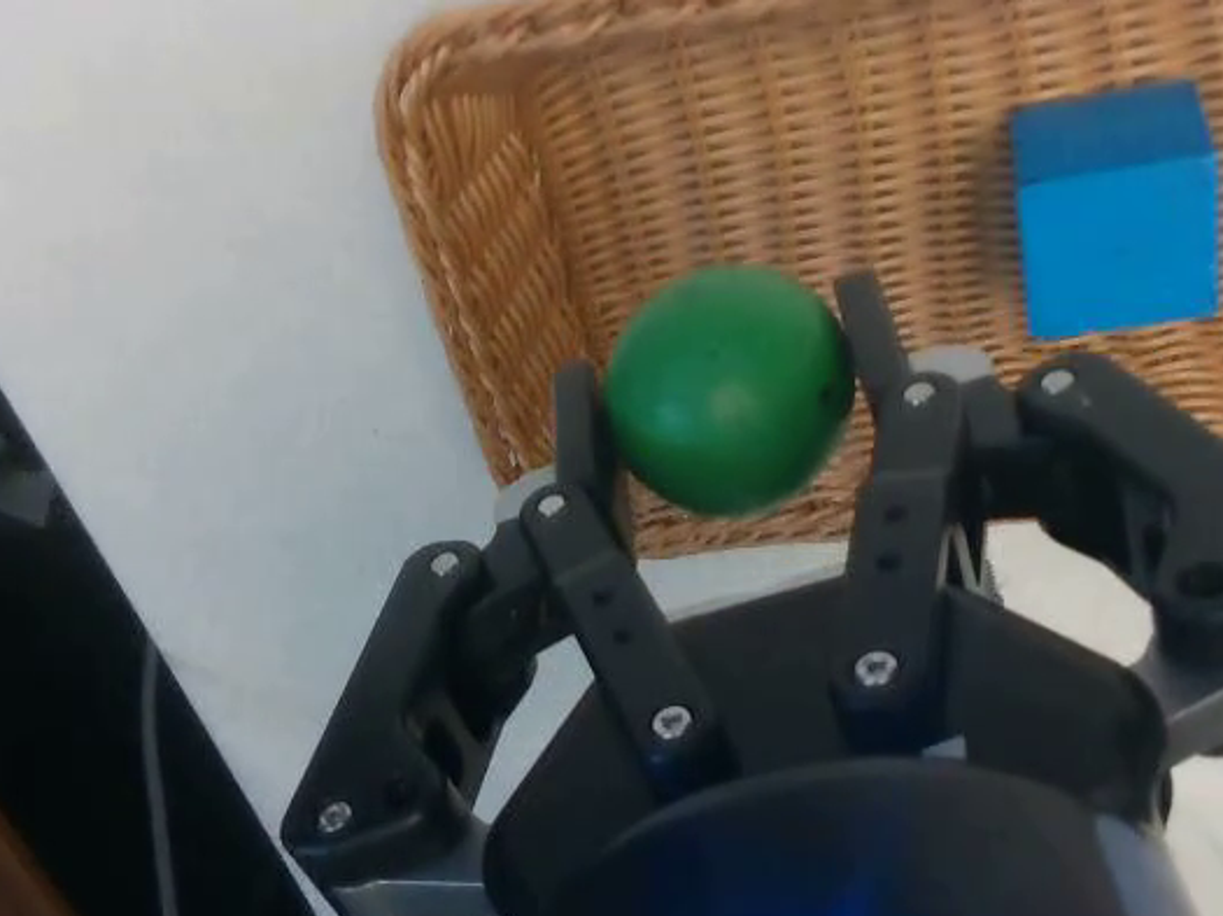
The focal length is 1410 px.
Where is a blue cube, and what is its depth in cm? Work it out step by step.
Location: (1119, 168)
Edge pixels: (1108, 94), (1131, 326)
Apparent size = √((1131 − 1108)² + (326 − 94)²) = 233 px
True size ≈ 6.7 cm
Depth = focal length × true size / apparent size = 1410 × 6.7 / 233 = 40.5 cm
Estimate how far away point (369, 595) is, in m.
0.624
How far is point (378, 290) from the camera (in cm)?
51.8
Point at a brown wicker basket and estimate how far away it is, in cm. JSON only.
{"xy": [585, 150], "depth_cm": 45.3}
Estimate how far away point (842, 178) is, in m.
0.445
